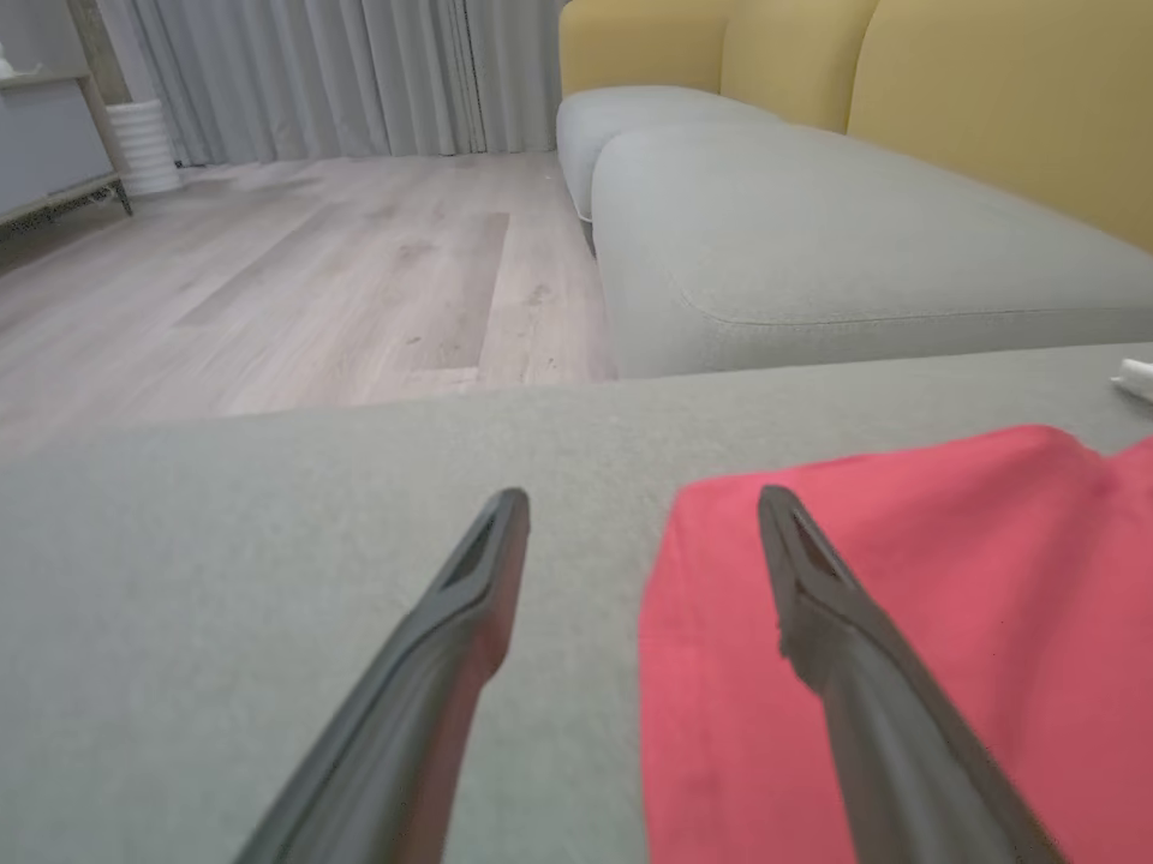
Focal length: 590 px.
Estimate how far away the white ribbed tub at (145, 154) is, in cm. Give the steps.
True size ≈ 33.9 cm
Endpoints: (133, 102), (155, 192)
Apparent size = √((155 − 133)² + (192 − 102)²) = 93 px
Distance from the camera = focal length × true size ÷ apparent size = 590 × 33.9 ÷ 93 = 215.1 cm
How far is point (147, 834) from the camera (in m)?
0.134
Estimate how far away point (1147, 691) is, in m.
0.153
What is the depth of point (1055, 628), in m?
0.169
